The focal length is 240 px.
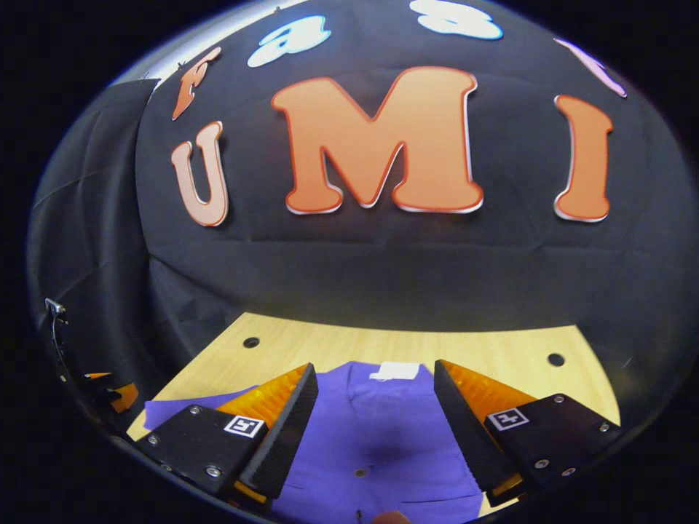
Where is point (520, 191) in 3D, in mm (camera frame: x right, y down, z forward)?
(288, -142, 303)

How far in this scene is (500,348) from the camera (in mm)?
465

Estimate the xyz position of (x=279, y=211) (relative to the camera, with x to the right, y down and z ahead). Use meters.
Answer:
(-0.145, -0.117, 0.455)

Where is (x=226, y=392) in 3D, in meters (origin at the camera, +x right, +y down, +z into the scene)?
(-0.292, 0.336, 0.404)

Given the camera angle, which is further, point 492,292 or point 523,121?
point 492,292

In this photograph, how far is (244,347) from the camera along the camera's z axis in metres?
0.580

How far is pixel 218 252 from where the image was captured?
0.585 metres

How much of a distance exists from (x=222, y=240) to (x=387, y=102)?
0.525 m

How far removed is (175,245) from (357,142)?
685mm

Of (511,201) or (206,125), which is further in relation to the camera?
(206,125)

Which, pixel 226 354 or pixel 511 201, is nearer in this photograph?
pixel 511 201

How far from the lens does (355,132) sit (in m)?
0.321

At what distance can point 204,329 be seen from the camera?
2.483 feet

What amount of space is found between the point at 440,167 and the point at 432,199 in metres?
0.063

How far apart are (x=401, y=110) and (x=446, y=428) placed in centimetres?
60.4

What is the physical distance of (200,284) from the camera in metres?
0.703

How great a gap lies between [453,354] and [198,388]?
64.8cm

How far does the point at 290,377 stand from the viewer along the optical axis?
0.405 feet

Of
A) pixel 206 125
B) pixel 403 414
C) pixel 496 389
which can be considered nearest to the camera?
pixel 496 389

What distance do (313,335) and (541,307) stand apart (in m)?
0.625

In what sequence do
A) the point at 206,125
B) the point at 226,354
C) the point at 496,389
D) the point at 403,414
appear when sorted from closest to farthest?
the point at 496,389
the point at 403,414
the point at 206,125
the point at 226,354

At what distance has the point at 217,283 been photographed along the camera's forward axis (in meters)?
0.672

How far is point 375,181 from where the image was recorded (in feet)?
1.198
